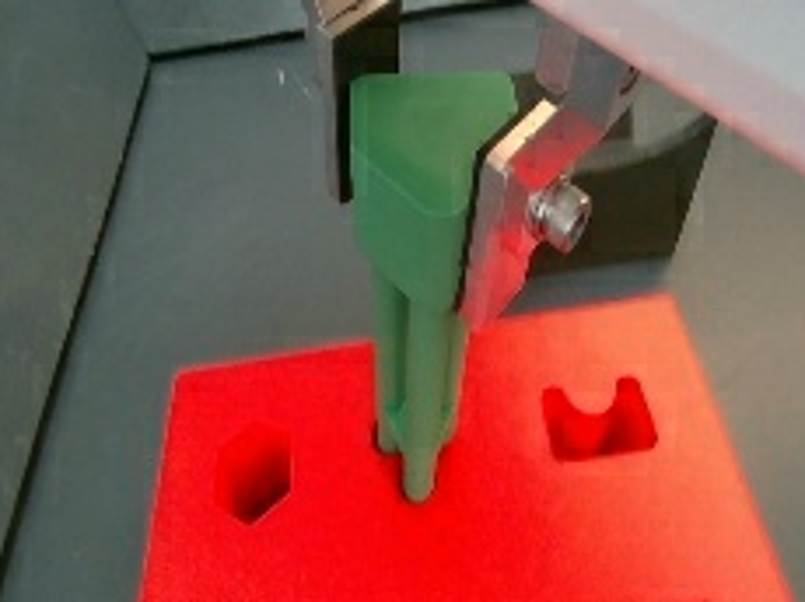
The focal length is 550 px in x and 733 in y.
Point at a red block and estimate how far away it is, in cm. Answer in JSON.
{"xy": [593, 551], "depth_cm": 19.9}
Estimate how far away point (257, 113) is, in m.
0.43
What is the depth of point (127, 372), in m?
0.33
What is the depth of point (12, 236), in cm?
32.9
